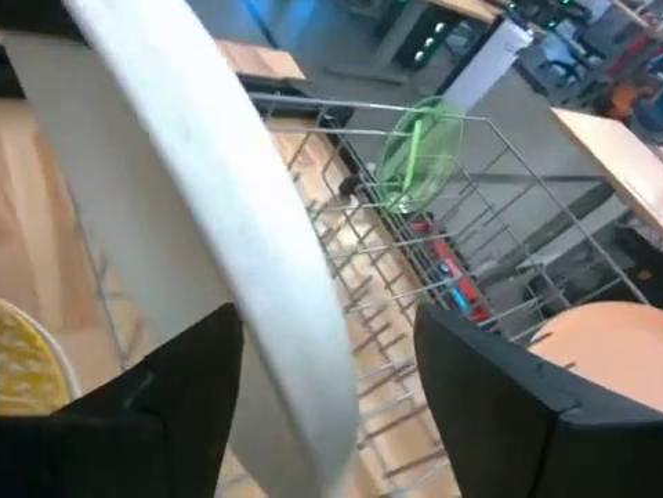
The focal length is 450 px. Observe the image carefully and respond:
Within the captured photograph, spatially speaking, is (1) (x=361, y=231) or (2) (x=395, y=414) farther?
(1) (x=361, y=231)

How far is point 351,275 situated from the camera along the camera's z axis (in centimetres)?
56.0

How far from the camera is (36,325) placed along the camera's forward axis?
316 mm

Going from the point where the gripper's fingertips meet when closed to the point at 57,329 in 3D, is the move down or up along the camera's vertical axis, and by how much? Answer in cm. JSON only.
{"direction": "down", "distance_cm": 4.7}

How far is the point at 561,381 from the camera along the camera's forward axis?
7.0cm

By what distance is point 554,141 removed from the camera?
4113mm

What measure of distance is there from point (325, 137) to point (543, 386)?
2.243ft

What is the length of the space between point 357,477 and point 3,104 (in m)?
0.51

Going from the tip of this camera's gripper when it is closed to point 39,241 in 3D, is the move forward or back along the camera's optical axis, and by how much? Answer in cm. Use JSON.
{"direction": "forward", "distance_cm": 27.2}

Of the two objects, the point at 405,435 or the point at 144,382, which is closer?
the point at 144,382

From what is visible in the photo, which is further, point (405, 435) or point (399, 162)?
point (399, 162)

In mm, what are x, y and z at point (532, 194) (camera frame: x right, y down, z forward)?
(1362, -372, 3145)

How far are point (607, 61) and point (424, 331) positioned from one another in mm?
5543

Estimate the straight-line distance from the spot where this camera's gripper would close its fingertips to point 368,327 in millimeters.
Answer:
417

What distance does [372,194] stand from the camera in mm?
631

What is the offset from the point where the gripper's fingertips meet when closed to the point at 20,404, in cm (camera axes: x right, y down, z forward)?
(-20.6, 8.4, 17.0)

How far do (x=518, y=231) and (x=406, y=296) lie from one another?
7.728 feet

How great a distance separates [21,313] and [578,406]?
357mm

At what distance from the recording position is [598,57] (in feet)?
15.18

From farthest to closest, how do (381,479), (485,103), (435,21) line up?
1. (485,103)
2. (435,21)
3. (381,479)

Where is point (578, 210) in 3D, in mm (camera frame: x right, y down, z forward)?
(1053, -163, 1988)

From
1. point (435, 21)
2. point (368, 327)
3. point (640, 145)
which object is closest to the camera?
point (368, 327)

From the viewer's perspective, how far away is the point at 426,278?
0.63 meters

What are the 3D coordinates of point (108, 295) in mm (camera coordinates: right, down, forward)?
(-197, 41, 386)

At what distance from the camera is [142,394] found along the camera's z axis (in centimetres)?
6.2

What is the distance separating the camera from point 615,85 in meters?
4.58
